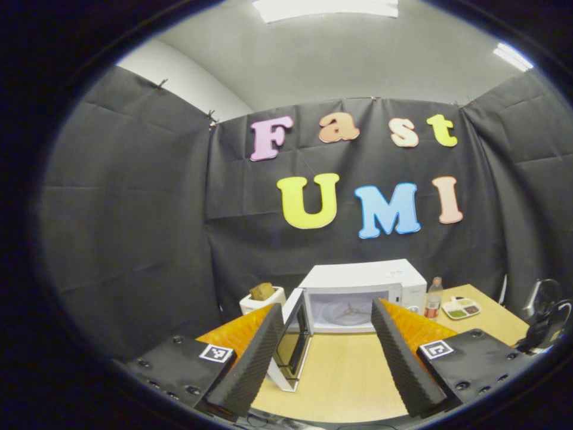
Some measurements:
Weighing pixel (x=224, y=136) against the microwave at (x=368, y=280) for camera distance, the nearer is the microwave at (x=368, y=280).
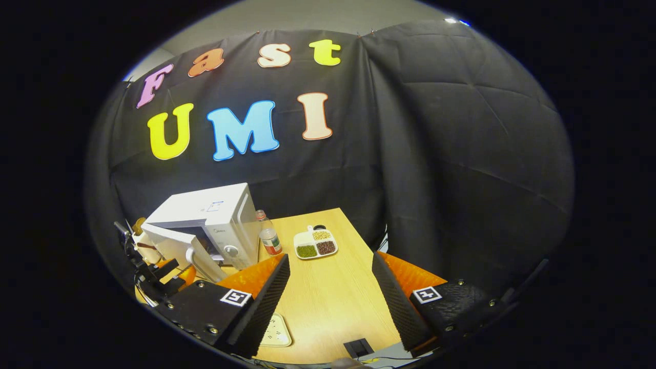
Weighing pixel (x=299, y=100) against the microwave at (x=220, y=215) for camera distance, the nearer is the microwave at (x=220, y=215).
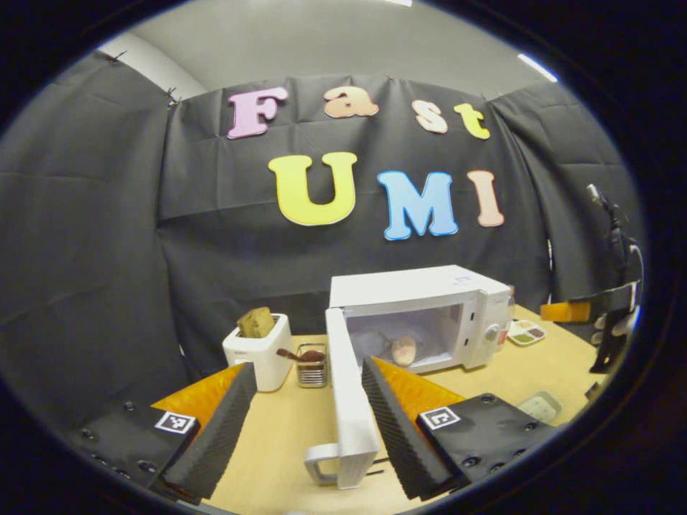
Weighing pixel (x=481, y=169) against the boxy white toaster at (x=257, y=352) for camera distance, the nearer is the boxy white toaster at (x=257, y=352).
